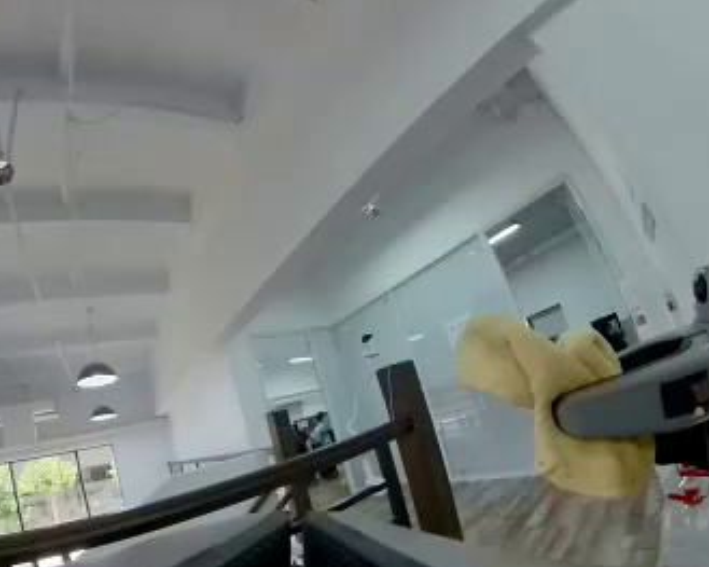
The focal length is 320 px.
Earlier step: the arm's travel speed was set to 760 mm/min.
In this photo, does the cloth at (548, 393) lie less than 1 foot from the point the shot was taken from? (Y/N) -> Y
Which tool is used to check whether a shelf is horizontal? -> A spirit level.
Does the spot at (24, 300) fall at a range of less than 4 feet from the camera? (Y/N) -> N
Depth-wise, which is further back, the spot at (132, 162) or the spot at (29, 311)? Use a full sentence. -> When the spot at (132, 162) and the spot at (29, 311) are compared by camera distance, the farther is the spot at (29, 311).
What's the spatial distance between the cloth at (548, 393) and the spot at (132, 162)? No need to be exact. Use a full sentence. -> The estimated distance from the spot at (132, 162) to the cloth at (548, 393) is 12 feet.
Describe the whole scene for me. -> This is a tilted view of a bright indoor space with white walls, a beamed white ceiling and glass partitions. A yellow cloth hangs on a grey machine part at the right, and a dark railing runs across the lower part of the view. Dome lamps hang at the left above windows that show greenery outside.
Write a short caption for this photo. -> A yellow cloth draped on a grey robotic part in a bright, white-walled interior.
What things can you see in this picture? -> There is a yellow cloth, a grey robot arm or gripper part, a dark railing with posts, hanging dome lamps, glass panels, windows and a wood-look floor.
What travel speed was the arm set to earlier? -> The arm's travel speed was set to 760 mm/min.
